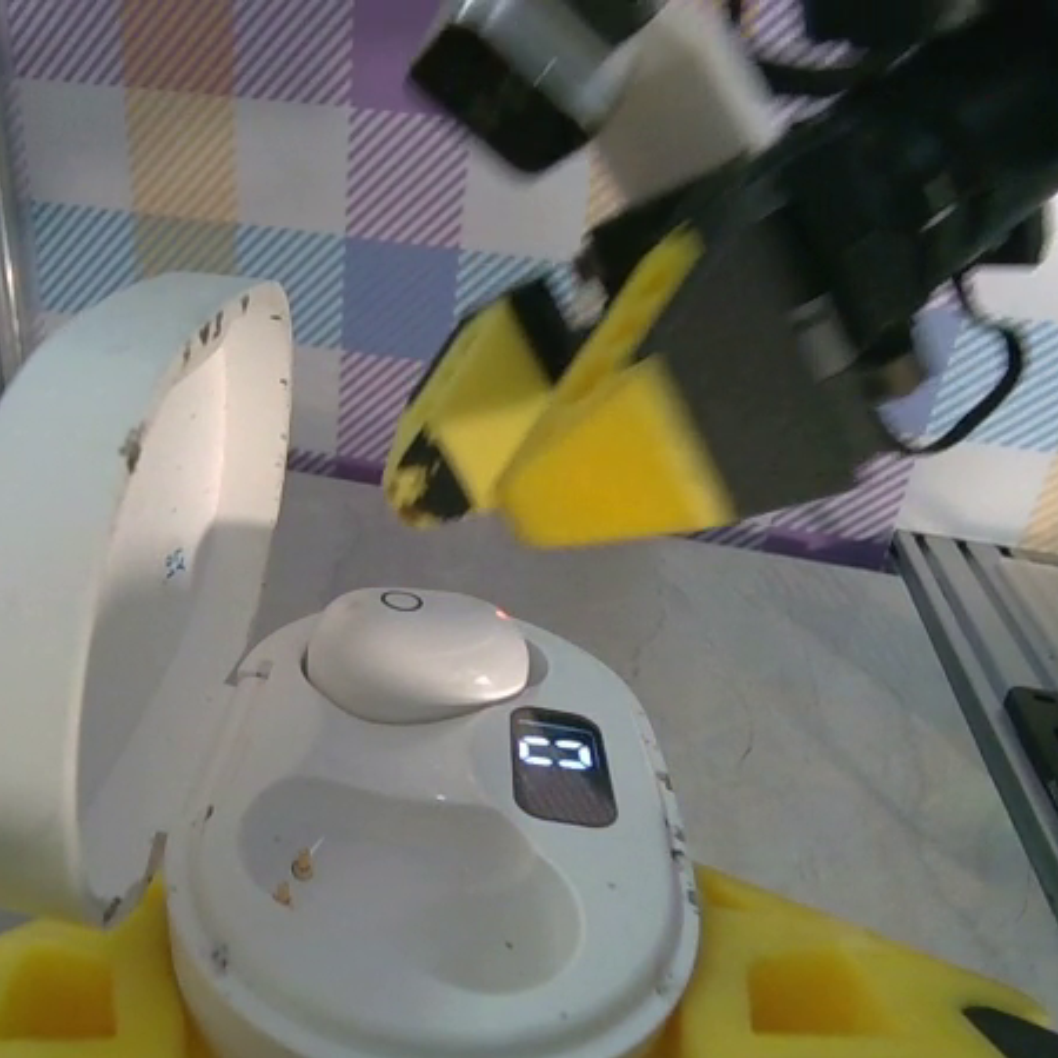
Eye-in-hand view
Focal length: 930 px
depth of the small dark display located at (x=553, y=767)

76 mm.

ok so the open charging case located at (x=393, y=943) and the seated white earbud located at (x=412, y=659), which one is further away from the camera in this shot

The seated white earbud.

